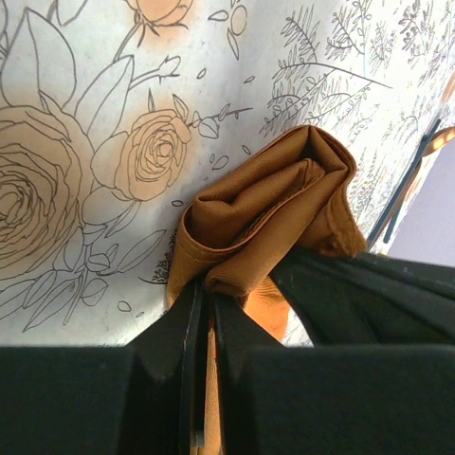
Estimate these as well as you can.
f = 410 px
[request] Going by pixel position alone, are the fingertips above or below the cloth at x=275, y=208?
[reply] Below
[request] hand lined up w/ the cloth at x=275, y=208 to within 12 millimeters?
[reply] No
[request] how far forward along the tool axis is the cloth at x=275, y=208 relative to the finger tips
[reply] 0.022 meters
